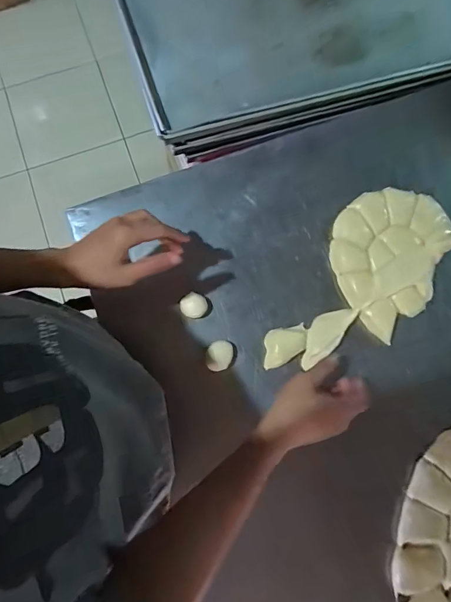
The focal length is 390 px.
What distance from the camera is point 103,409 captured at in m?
0.357

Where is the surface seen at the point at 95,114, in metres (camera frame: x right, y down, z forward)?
(-0.625, -0.908, 1.779)

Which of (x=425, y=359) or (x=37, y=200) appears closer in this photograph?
(x=425, y=359)

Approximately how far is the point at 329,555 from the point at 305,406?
0.344 m

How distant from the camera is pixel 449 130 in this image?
2.424 ft

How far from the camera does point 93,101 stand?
5.803 ft

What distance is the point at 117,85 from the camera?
5.685 ft

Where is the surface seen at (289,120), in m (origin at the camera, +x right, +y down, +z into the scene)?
(0.109, -0.316, 0.658)

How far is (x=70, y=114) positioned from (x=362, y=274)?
1.767m

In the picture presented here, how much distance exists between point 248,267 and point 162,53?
402 mm

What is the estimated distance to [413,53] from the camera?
2.162 feet

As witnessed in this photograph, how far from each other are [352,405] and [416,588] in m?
0.239

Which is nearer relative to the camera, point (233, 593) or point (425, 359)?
point (425, 359)

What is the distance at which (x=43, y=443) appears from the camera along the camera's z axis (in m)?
0.269

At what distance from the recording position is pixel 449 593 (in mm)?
545

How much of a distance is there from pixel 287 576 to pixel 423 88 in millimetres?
842

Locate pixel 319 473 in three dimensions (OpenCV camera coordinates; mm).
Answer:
(172, 312, 767)

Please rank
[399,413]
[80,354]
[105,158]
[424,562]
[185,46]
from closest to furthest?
[80,354]
[424,562]
[185,46]
[399,413]
[105,158]

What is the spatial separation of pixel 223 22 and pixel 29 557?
30.60 inches

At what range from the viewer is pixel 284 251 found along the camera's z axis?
1.962 ft

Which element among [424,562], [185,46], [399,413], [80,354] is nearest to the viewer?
[80,354]

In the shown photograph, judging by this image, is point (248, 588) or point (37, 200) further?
point (37, 200)

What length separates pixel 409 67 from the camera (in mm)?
657
